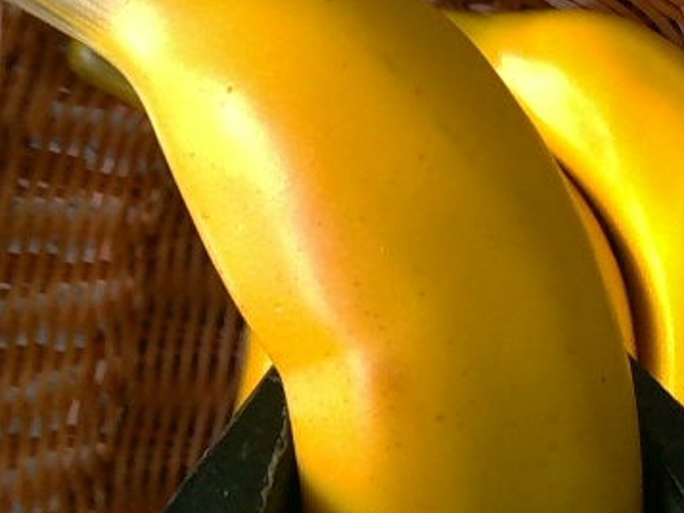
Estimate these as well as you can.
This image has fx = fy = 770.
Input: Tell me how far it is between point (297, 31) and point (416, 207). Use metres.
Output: ~0.021 m
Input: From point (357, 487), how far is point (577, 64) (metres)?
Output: ~0.121 m
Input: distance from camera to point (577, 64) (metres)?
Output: ~0.161 m
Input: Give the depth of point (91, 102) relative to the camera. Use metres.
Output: ~0.190 m
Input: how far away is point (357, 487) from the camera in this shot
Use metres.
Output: ~0.071 m
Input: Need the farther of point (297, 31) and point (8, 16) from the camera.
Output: point (8, 16)
